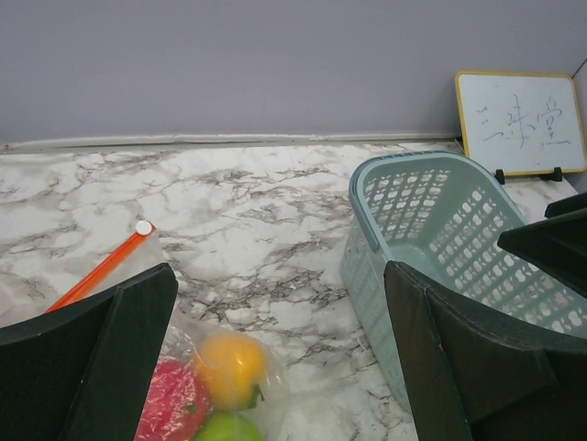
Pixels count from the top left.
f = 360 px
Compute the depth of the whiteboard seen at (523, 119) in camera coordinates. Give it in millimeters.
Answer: 723 mm
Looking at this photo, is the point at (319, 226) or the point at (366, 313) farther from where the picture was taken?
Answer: the point at (319, 226)
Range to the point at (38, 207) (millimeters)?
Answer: 528 mm
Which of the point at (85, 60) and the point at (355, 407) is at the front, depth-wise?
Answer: the point at (355, 407)
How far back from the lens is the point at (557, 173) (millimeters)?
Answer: 718 mm
